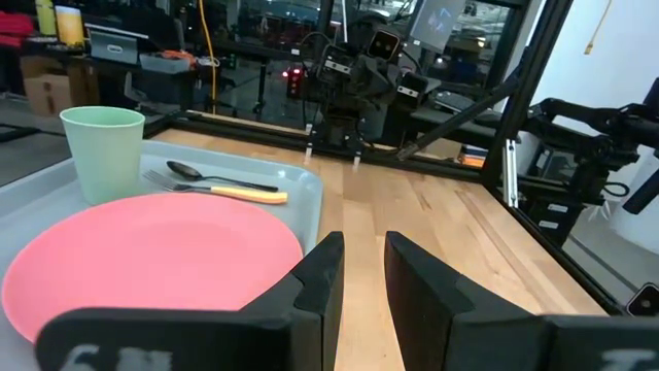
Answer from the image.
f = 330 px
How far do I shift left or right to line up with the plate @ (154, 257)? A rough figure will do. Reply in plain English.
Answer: 19 centimeters left, approximately.
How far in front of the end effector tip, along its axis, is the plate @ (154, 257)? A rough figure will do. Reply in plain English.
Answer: 20 centimeters or so.
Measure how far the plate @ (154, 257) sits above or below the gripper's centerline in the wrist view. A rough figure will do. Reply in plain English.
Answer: A correction of 13 centimeters down.
